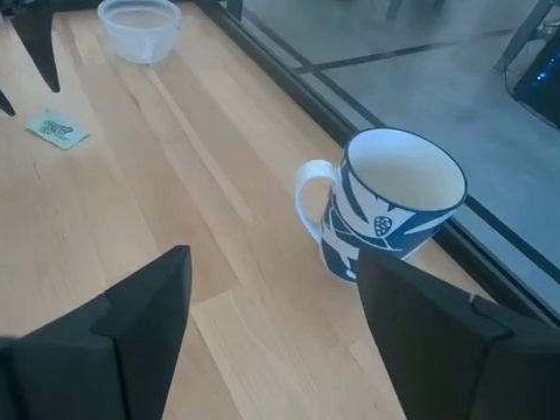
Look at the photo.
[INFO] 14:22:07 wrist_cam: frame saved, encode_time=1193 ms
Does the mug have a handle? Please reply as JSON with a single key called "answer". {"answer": "yes"}
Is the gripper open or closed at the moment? It's open
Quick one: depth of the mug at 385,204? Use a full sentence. The distance between the camera and the mug at 385,204 comes out to 9.5 inches.
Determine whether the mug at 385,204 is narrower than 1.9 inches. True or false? False.
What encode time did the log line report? 1193 ms
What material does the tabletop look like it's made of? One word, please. Wood
